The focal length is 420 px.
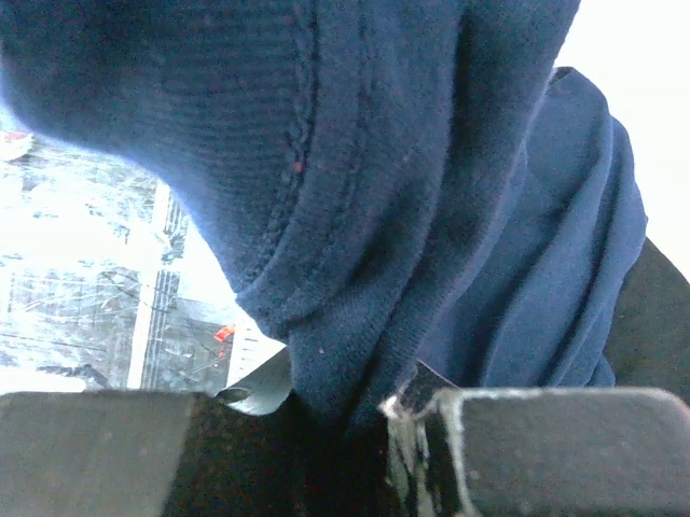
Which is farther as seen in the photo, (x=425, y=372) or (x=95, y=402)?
(x=425, y=372)

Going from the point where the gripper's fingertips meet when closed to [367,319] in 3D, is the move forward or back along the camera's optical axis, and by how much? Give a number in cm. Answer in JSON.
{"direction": "back", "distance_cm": 7.1}

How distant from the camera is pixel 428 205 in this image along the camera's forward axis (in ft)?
0.250

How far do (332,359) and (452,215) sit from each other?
35 mm

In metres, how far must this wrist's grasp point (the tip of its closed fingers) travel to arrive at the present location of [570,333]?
0.184

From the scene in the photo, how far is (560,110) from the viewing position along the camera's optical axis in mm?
310

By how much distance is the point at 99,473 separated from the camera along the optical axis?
30 mm

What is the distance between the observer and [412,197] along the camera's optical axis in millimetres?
76

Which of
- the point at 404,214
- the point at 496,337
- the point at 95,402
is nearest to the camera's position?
the point at 95,402

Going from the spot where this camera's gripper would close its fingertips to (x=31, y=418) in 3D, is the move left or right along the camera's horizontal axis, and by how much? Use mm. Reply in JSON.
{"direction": "left", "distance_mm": 24}

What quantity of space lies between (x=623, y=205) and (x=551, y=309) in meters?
0.105

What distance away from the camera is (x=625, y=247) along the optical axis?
287 millimetres

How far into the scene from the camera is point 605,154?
0.297 m

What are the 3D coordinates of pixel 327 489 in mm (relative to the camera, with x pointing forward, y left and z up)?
(85, 4, -45)

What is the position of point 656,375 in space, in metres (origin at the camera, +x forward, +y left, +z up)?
(0.268, -0.201, -0.070)

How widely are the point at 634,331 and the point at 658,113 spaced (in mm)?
273

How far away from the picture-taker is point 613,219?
289mm

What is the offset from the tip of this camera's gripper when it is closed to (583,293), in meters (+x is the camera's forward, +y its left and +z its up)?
(0.124, -0.157, 0.001)

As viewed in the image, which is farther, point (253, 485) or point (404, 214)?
point (404, 214)

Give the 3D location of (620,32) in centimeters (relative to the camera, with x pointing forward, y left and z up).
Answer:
(42.1, -28.0, 23.8)

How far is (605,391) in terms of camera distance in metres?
0.034

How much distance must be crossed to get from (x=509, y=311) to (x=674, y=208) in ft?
0.997

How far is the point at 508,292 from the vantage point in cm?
25.3

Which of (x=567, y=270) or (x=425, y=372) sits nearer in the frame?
(x=425, y=372)

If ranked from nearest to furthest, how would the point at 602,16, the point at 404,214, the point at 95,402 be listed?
1. the point at 95,402
2. the point at 404,214
3. the point at 602,16

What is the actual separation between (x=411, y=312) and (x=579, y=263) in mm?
237

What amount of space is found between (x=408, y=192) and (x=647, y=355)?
0.926 feet
